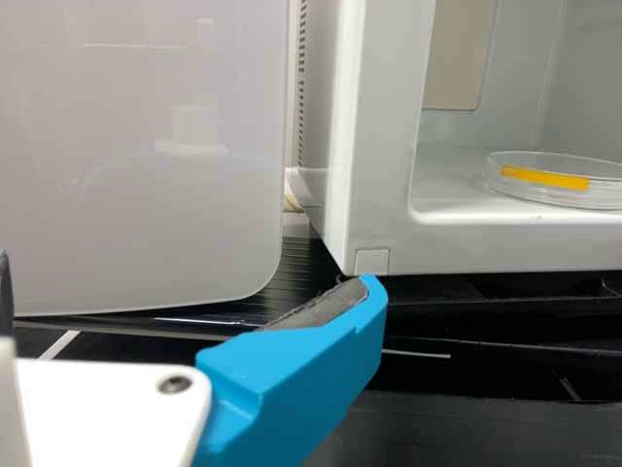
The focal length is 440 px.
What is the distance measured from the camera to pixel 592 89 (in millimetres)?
402

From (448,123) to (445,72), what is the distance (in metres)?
0.051

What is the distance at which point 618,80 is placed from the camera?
1.230 ft

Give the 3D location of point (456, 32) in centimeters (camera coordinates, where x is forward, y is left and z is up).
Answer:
(42.4, -14.0, 19.2)

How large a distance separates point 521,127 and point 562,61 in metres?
0.071

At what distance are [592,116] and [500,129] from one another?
83mm

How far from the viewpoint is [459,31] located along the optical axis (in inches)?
16.67

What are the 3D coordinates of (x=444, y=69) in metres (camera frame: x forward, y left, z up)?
(0.436, -0.132, 0.161)

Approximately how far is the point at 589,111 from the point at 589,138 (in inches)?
0.99

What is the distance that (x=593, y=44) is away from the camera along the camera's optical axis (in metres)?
0.399

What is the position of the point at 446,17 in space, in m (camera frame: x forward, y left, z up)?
(0.418, -0.129, 0.204)

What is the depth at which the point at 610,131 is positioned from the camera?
0.384 m

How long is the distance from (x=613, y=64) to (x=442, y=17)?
154 millimetres

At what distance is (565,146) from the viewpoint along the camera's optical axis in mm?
436

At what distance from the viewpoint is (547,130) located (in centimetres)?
45.8

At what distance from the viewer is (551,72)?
0.443 m

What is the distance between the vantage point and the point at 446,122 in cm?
45.8

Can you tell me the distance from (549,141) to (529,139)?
0.019 meters
